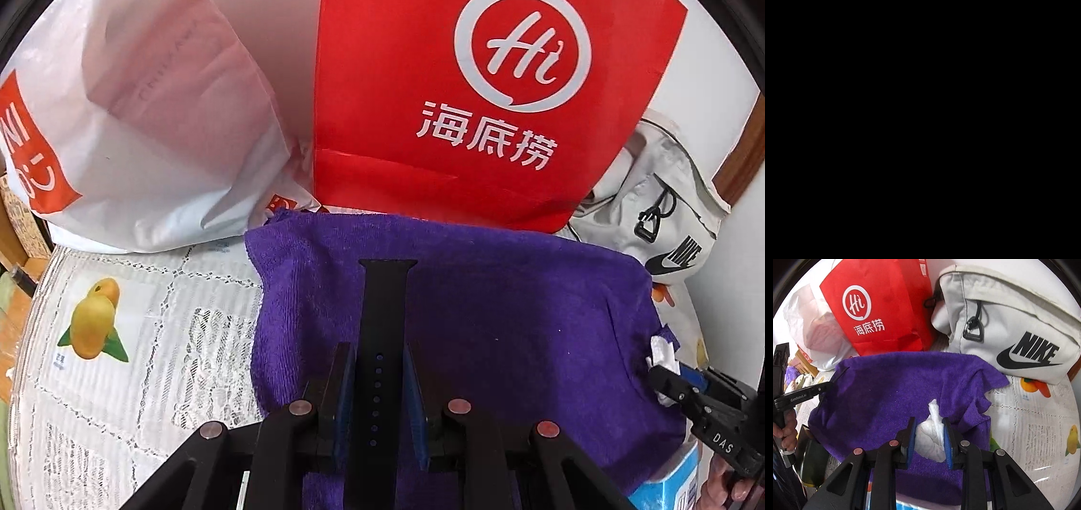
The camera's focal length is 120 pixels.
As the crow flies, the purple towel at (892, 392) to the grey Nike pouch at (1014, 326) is 22.5 cm.
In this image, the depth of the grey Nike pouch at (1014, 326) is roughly 11.6 cm.
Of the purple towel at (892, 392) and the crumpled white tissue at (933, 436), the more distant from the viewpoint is the purple towel.
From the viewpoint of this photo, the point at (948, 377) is 19.4 cm away.
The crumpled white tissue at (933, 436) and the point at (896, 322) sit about 19.3 cm from each other.
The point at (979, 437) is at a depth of 11.6 cm.
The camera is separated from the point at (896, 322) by 18.4 cm.
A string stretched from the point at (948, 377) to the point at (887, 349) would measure 15.5 cm.
